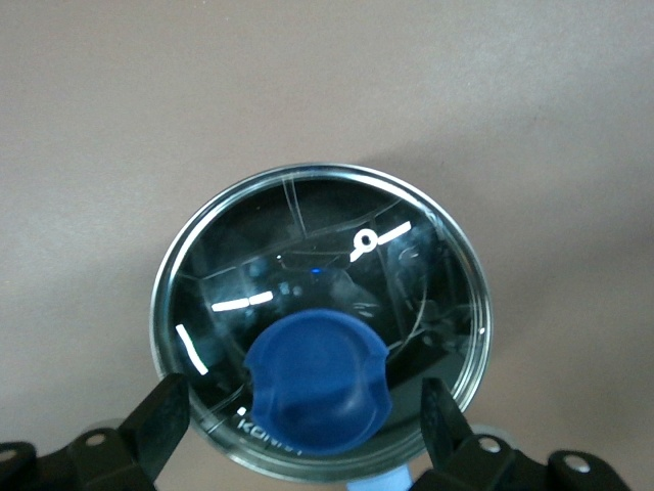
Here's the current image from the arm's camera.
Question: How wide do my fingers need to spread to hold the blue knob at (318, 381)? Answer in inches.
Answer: 2.0 in

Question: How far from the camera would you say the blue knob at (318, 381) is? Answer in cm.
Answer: 15.3 cm

